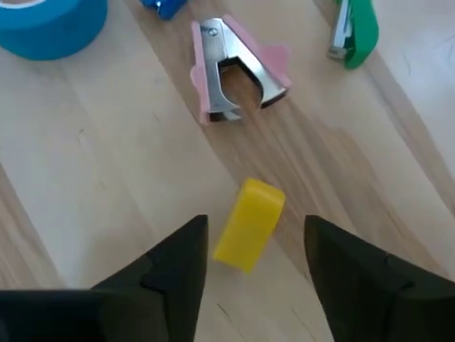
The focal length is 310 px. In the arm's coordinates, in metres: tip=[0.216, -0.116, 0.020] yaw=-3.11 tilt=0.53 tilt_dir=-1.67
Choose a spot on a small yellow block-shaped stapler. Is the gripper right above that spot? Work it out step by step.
Small yellow block-shaped stapler: at (248, 223)
Spot straight below the gripper: (252, 228)
Gap right in the image ≈ -0.002 m
Gap up in the image ≈ 0.001 m
Image right, in the arm's axes = (cos(yaw), sin(yaw)) = (cos(-3.11), sin(-3.11)) = (-1.000, -0.032)
Image up, in the arm's axes = (-sin(yaw), cos(yaw)) = (0.032, -1.000)
Move = gap right × image right + gap up × image up = -0.002 × (-1.000, -0.032) + 0.001 × (0.032, -1.000) = (0.002, -0.001) m
Target = tip + move = (0.216, -0.116) + (0.002, -0.001) = (0.218, -0.117) m
Distance to move = √(0.002² + (-0.001)²) = 0.002 m
Lined up (within 0.02 m)? 0.002 < 0.02, so yes
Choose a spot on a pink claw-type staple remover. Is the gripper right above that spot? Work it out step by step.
Pink claw-type staple remover: at (213, 57)
Spot straight below the gripper: (252, 228)
Gap right in the image ≈ -0.017 m
Gap up in the image ≈ 0.077 m
Image right, in the arm's axes = (cos(yaw), sin(yaw)) = (cos(-3.11), sin(-3.11)) = (-1.000, -0.032)
Image up, in the arm's axes = (-sin(yaw), cos(yaw)) = (0.032, -1.000)
Move = gap right × image right + gap up × image up = -0.017 × (-1.000, -0.032) + 0.077 × (0.032, -1.000) = (0.019, -0.076) m
Target = tip + move = (0.216, -0.116) + (0.019, -0.076) = (0.235, -0.192) m
Distance to move = √(0.019² + (-0.076)²) = 0.078 m
Lined up (within 0.02 m)? 0.078 ≥ 0.02, so no
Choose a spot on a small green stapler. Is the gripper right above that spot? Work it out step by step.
Small green stapler: at (354, 30)
Spot straight below the gripper: (252, 228)
Gap right in the image ≈ 0.052 m
Gap up in the image ≈ 0.093 m
Image right, in the arm's axes = (cos(yaw), sin(yaw)) = (cos(-3.11), sin(-3.11)) = (-1.000, -0.032)
Image up, in the arm's axes = (-sin(yaw), cos(yaw)) = (0.032, -1.000)
Move = gap right × image right + gap up × image up = 0.052 × (-1.000, -0.032) + 0.093 × (0.032, -1.000) = (-0.049, -0.095) m
Target = tip + move = (0.216, -0.116) + (-0.049, -0.095) = (0.167, -0.211) m
Distance to move = √((-0.049)² + (-0.095)²) = 0.107 m
Lined up (within 0.02 m)? 0.107 ≥ 0.02, so no
